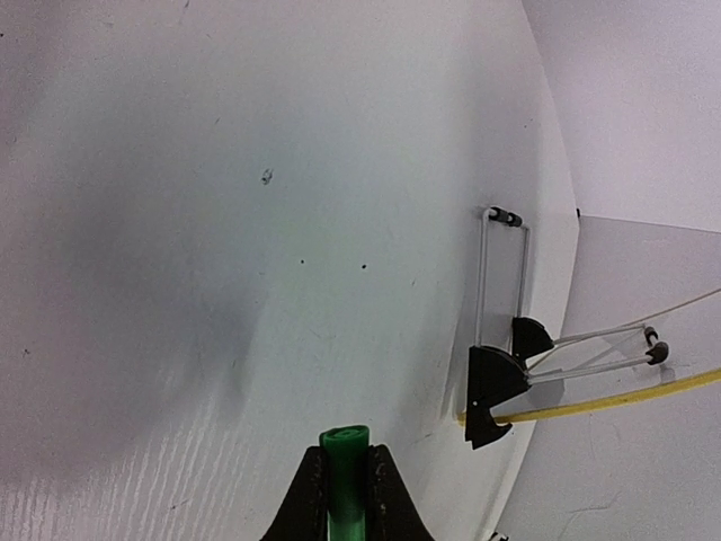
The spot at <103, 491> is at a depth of 9cm.
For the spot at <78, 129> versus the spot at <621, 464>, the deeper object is the spot at <621, 464>.
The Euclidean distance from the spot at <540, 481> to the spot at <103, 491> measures 82cm.
